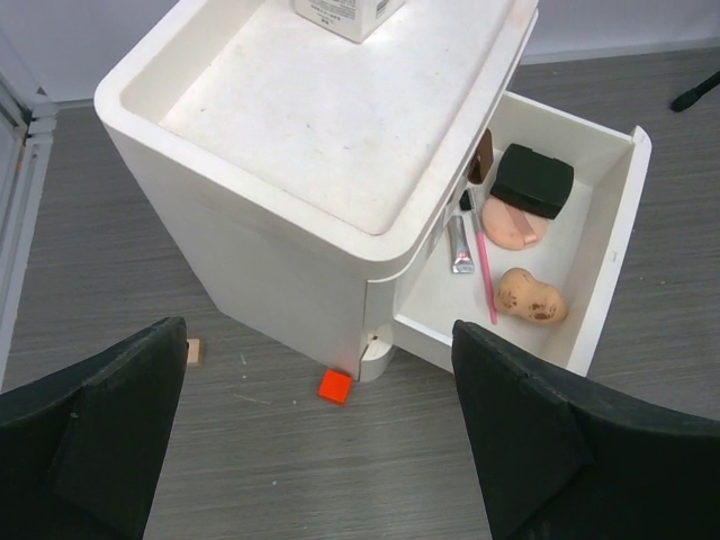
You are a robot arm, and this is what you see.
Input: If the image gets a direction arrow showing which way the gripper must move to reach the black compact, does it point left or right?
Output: right
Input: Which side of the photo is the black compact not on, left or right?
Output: left
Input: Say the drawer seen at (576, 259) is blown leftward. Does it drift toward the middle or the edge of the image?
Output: the middle
